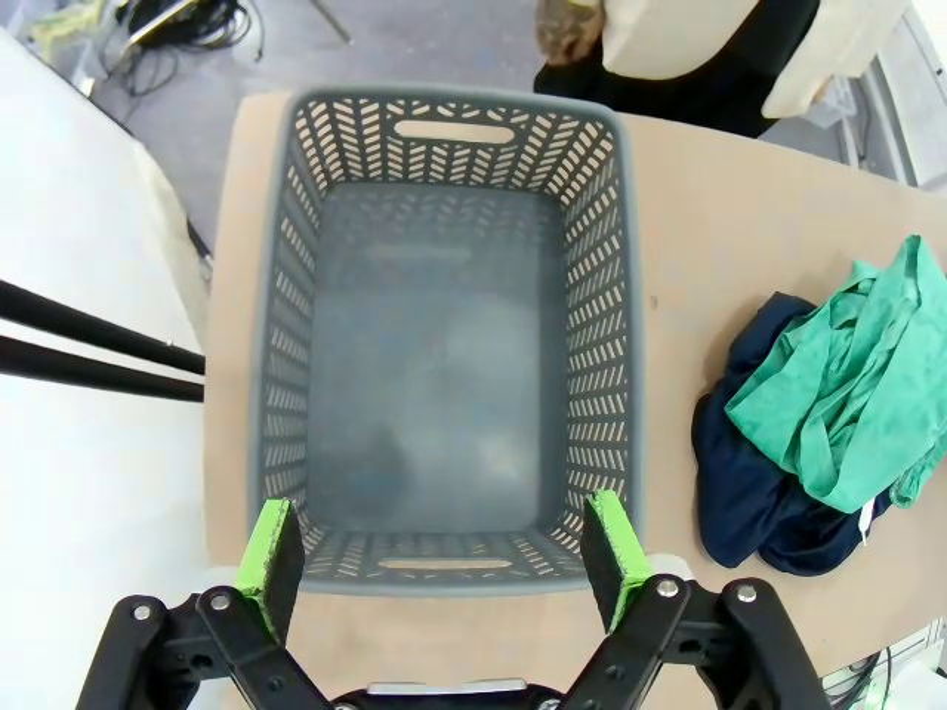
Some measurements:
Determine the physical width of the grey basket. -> 22.3 cm.
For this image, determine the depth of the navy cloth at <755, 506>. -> 39.4 cm.
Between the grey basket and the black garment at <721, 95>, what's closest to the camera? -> The grey basket.
